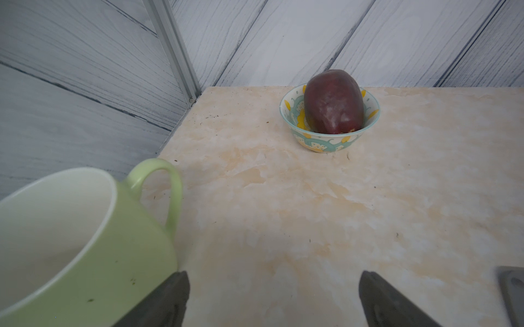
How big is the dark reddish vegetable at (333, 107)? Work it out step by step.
Actual span: about 7.4 cm
Endpoints: (332, 70), (335, 133)
Span in the image = sqrt((335 - 332)^2 + (133 - 70)^2) = 63 px
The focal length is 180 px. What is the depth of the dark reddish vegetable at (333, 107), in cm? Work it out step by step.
Distance = focal length * actual span / span in the image = 180 * 7.4 / 63 = 21.1 cm
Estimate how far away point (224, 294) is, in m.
0.15
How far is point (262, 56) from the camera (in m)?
0.36
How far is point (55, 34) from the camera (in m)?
0.20
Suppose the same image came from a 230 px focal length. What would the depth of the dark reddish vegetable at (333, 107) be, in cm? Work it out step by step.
Distance = focal length * actual span / span in the image = 230 * 7.4 / 63 = 27.0 cm
